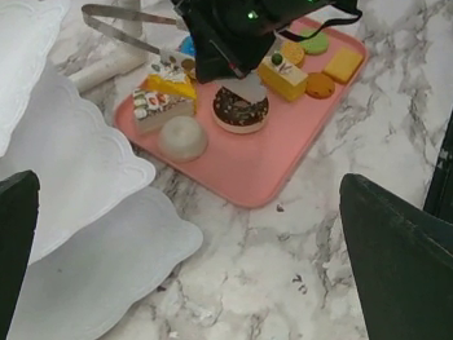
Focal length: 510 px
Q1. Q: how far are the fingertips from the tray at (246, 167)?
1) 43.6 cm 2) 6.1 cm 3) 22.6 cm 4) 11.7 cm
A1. 1) 43.6 cm

